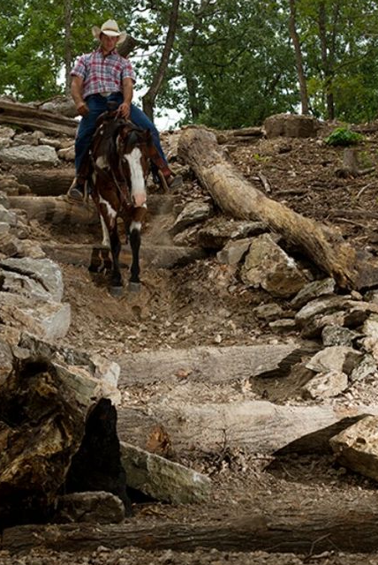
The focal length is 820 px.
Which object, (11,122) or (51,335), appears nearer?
(51,335)

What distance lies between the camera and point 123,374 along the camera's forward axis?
273 inches

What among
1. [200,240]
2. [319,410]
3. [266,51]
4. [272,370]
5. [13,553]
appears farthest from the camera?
[266,51]

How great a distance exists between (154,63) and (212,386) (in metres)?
23.3

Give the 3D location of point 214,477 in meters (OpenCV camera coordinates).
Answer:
(0.17, 1.30, 5.44)

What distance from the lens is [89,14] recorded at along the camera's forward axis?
24.2m

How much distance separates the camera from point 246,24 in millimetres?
27860

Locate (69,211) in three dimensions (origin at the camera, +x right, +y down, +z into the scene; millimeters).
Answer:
(-1701, -1011, 11592)

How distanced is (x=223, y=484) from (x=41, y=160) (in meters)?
9.77

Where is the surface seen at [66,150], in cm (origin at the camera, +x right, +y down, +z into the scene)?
(-219, -236, 1459)

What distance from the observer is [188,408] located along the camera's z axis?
5983 millimetres

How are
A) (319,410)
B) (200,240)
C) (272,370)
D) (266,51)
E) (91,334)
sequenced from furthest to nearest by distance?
(266,51), (200,240), (91,334), (272,370), (319,410)

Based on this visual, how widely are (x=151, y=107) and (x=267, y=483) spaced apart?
1361 cm

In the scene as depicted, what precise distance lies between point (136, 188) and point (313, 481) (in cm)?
427

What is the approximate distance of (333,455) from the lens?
5.71 m

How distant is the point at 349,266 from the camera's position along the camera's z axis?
8671mm

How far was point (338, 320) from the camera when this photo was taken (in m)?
7.55

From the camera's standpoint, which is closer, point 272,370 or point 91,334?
point 272,370

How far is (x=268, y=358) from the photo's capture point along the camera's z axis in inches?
283

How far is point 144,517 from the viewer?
4413mm

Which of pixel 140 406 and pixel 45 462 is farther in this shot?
pixel 140 406

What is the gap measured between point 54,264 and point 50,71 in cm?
1962

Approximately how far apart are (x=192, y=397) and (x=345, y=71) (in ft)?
73.0
